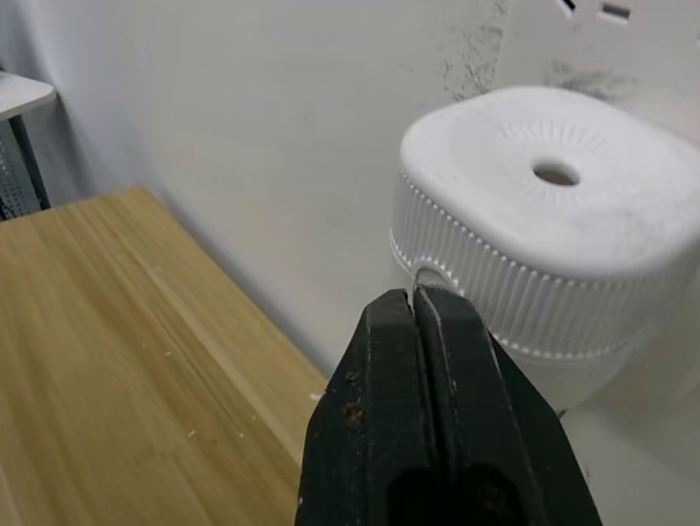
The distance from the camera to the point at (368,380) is 2.7 in.
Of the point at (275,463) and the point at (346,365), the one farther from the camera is the point at (275,463).
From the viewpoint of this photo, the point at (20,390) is 16.7 in away.
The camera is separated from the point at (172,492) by 14.4 in.
